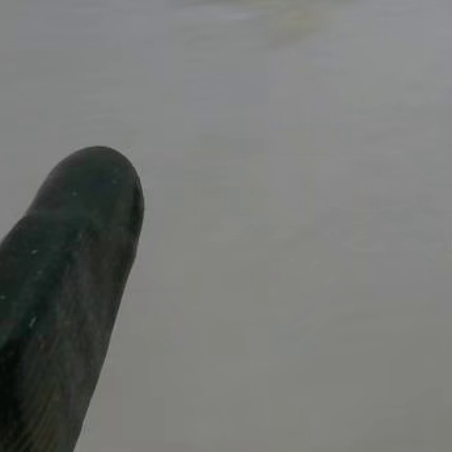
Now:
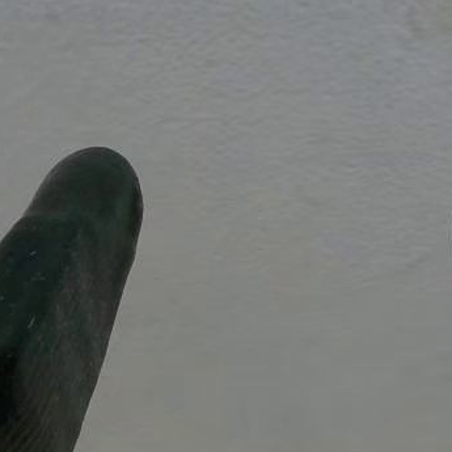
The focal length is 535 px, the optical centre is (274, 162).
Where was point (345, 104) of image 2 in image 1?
[224, 104]
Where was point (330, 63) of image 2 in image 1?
[206, 74]
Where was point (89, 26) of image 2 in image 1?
[16, 64]
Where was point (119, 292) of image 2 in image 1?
on the gripper
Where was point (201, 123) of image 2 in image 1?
[114, 131]
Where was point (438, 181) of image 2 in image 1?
[312, 159]
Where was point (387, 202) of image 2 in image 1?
[275, 181]
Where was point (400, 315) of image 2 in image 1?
[309, 279]
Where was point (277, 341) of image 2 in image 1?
[209, 316]
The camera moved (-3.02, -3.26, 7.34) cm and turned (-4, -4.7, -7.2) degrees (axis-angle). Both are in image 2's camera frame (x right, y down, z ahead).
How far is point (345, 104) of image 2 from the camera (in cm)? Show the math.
In image 1: (224, 104)
Lens distortion: small
With the camera's turn undone = (224, 104) rotated by (4, 4.7, 7.2) degrees = (278, 63)
Disparity in x = 278 - 345 = -67 px
Pixels from centre = 278 - 274 = 4 px
Depth = (focal length * move right - pixels from centre * move ahead) / disparity = (535 * (-3.02) - 4 * 7.34) / (-67) = (-1615.7 - 29.36) / (-67) = -1645.06 / (-67) = 24.6 cm
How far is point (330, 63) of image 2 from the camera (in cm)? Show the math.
In image 1: (206, 74)
Lens distortion: small
With the camera's turn undone = (206, 74) rotated by (4, 4.7, 7.2) degrees = (263, 31)
Disparity in x = 263 - 330 = -67 px
Pixels from centre = 263 - 274 = -11 px
Depth = (focal length * move right - pixels from centre * move ahead) / disparity = (535 * (-3.02) - (-11) * 7.34) / (-67) = (-1615.7 - (-80.74)) / (-67) = -1534.96 / (-67) = 22.9 cm
